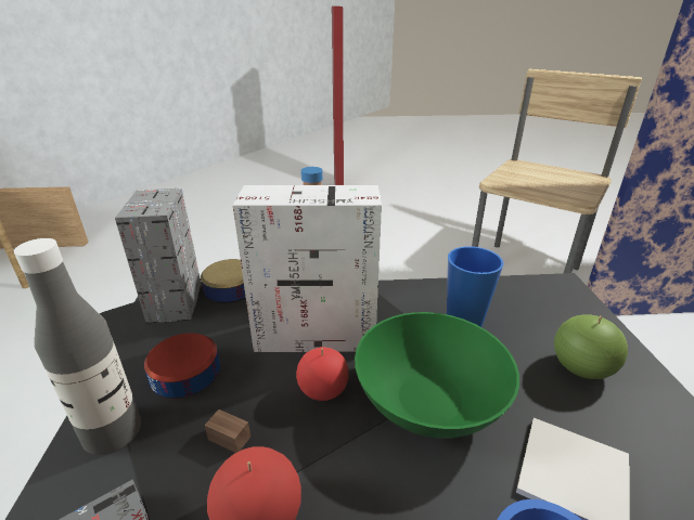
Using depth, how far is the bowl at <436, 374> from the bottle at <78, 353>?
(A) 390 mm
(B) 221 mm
A
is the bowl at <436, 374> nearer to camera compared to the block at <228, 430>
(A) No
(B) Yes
A
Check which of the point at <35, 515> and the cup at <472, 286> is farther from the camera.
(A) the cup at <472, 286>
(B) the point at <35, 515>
A
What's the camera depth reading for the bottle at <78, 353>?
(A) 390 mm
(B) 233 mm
A
